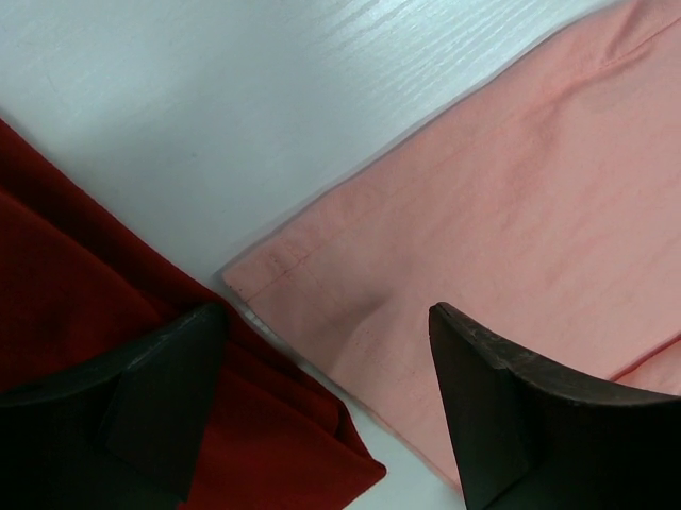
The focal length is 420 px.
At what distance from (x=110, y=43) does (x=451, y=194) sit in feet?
0.392

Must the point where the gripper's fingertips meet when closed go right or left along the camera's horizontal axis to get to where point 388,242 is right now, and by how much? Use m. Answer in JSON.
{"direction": "right", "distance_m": 0.023}

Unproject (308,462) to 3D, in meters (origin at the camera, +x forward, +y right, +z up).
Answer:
(0.156, -0.013, -0.076)

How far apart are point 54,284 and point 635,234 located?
0.734 ft

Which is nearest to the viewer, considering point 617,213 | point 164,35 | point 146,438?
point 146,438

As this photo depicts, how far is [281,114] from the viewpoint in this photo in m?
0.133

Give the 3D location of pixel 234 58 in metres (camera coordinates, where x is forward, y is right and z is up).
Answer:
(0.124, -0.033, 0.061)

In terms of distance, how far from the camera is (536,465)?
2.65 inches

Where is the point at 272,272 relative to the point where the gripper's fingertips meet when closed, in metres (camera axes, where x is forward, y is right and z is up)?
(0.002, -0.020, 0.012)

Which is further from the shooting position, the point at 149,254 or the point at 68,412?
the point at 149,254

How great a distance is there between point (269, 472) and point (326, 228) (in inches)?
3.66

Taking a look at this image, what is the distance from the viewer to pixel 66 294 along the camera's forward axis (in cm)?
12.1

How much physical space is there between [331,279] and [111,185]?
80 mm

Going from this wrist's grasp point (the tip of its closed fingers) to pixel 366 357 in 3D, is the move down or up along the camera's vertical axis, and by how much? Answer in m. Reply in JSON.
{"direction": "down", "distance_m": 0.024}

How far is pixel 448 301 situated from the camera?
0.565 feet

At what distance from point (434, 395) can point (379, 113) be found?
12.5cm

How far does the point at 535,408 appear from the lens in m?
0.067

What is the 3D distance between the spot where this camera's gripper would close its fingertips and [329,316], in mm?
13

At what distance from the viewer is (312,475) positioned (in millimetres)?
158

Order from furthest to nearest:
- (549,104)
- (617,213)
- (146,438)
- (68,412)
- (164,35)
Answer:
(617,213)
(549,104)
(164,35)
(146,438)
(68,412)

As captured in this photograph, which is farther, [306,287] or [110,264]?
[306,287]

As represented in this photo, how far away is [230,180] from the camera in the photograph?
0.137m

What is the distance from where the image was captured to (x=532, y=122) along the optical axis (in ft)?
0.502

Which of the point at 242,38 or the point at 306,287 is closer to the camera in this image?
the point at 242,38

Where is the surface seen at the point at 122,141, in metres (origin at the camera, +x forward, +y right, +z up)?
(0.126, -0.067, 0.036)

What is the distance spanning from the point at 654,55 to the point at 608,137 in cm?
3.2

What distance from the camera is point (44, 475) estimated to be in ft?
0.203
